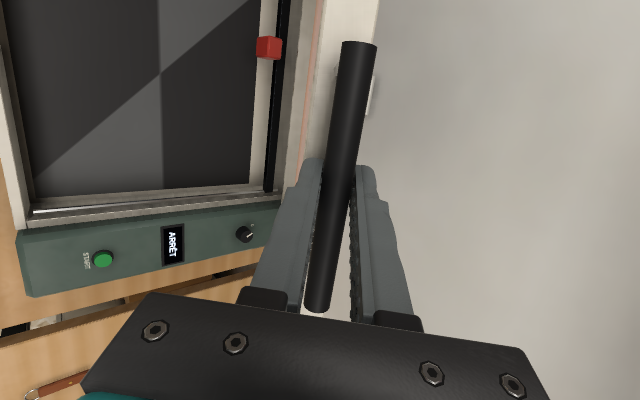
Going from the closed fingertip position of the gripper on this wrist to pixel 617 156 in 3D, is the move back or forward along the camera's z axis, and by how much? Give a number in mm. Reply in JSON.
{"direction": "forward", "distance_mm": 206}

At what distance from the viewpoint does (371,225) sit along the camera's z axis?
11.1cm

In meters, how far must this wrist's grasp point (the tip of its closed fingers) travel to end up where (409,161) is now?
0.474

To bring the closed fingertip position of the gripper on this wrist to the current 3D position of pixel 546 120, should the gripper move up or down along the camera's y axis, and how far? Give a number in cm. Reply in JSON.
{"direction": "up", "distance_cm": 10.1}

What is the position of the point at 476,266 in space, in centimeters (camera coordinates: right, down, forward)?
(27.8, 11.8, 52.2)

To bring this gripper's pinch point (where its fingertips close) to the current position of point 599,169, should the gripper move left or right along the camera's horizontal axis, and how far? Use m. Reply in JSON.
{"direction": "right", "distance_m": 0.359}

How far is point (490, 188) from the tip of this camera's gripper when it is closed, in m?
0.425

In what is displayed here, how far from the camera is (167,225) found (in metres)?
0.499

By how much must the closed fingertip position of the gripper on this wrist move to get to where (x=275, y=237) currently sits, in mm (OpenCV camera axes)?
(-25, 27, -68)

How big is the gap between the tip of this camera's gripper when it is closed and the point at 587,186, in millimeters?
422

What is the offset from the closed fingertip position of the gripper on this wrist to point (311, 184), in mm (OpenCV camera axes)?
(-14, 7, -33)

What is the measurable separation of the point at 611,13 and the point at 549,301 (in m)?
0.394

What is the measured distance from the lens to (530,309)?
0.464m

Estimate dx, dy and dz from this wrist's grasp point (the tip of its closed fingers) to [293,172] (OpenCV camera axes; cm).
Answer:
(-6.6, -4.4, 45.3)

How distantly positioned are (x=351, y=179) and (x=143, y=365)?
0.372 feet

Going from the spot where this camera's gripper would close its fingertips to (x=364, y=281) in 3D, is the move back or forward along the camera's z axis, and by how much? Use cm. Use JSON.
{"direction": "back", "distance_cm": 8.0}

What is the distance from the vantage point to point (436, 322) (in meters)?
0.593

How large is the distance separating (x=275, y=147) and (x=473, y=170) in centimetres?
38.1

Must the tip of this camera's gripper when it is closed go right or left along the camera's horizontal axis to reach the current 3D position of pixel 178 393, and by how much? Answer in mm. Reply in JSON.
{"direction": "left", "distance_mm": 32}

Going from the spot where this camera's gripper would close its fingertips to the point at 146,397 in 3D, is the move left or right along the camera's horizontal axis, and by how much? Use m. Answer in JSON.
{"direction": "left", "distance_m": 0.037}
